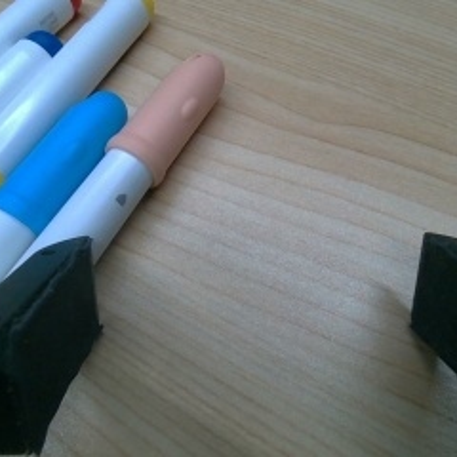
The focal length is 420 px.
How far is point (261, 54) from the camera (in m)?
0.148
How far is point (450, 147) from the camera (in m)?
0.128
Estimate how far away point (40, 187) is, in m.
0.100
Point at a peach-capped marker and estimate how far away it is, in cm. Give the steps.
Position in the image: (145, 145)
Edge pixels: (107, 154), (149, 186)
Size in pixels = √((149 − 107)² + (186 − 154)²) = 53 px
True size ≈ 1.4 cm
Distance = focal length × true size / size in pixels = 420 × 1.4 / 53 = 11.1 cm
